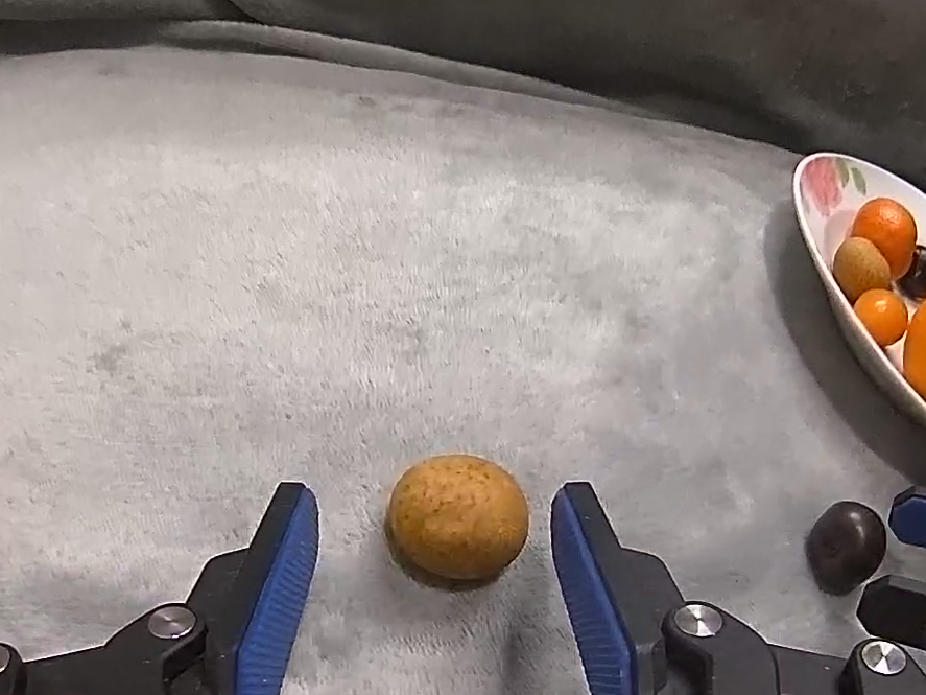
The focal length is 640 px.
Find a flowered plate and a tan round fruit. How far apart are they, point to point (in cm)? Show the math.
Flowered plate: at (833, 183), depth: about 25.0 cm
Tan round fruit: at (456, 517), depth: about 12.4 cm
Difference in the image plane: about 20.9 cm
Depth difference = 25.0 - 12.4 = 12.6 cm
Straight-line distance = sqrt(difference in the image plane^2 + depth difference^2) = sqrt(20.9^2 + 12.6^2) = 24.4 cm
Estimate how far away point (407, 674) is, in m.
0.116
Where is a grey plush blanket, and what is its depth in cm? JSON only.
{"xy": [91, 286], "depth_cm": 16.1}
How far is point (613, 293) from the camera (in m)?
0.202
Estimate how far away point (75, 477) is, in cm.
12.7
